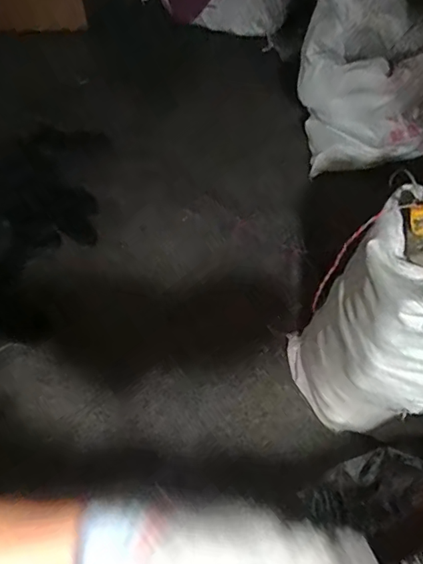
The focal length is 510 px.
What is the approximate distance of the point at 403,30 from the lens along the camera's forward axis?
1.551 meters

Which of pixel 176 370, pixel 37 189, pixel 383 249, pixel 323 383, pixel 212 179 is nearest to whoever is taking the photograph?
pixel 383 249

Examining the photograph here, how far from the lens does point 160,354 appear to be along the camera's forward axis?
1.143 m

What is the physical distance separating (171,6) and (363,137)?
1.405 m

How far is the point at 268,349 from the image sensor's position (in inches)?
45.25

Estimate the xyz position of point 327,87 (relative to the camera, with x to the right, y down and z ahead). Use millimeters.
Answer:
(329, -555, 1434)

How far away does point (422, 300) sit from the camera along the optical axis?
70.3 centimetres

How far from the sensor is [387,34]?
1.567 m

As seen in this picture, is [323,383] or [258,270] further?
[258,270]

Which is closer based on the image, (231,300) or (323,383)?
(323,383)

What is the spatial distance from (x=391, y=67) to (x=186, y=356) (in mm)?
893

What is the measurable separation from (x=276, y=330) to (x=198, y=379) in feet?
0.707

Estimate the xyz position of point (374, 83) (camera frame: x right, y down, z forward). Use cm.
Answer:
(42.2, -51.3, 130.1)

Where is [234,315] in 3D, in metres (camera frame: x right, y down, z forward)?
(0.055, 0.079, 1.182)

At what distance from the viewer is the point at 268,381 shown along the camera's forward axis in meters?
1.108

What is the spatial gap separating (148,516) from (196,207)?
1.271 meters

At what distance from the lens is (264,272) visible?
4.034 ft

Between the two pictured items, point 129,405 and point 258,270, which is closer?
point 129,405

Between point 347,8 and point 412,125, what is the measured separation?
1.502 ft

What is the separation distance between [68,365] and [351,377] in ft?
2.023

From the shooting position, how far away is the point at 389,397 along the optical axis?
0.833 metres

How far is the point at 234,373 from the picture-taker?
3.681 ft

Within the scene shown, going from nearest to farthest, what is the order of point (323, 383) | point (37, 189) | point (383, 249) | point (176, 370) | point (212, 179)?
point (383, 249), point (323, 383), point (176, 370), point (37, 189), point (212, 179)
